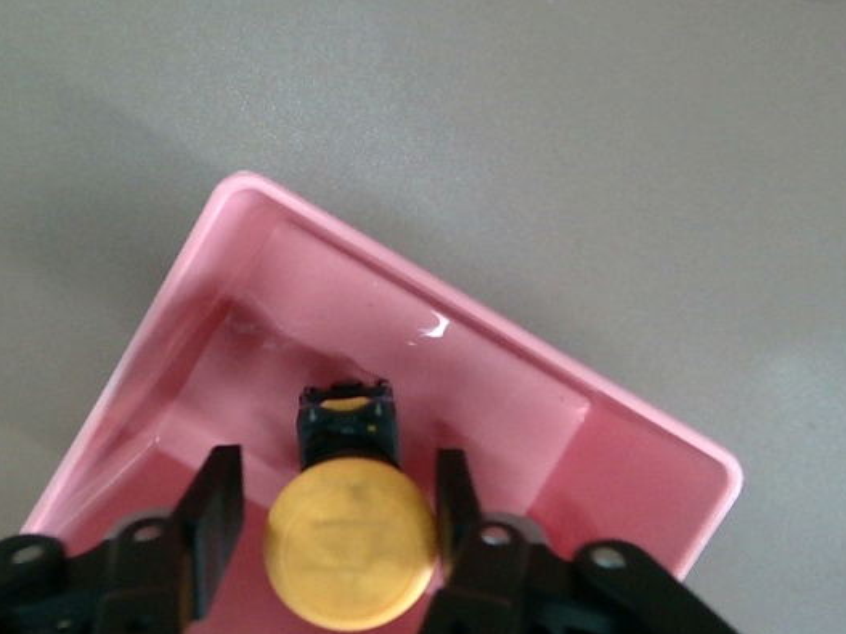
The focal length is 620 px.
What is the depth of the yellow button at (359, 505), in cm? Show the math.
Real size ≈ 3.5 cm
Edge pixels: (272, 505), (429, 505)
Size in the image = 429 - 272 = 157 px
Distance from the camera = focal length × real size / size in the image = 620 × 3.5 / 157 = 13.8 cm
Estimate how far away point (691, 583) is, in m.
0.23
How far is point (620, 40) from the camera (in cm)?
20.9
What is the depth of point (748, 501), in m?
0.22
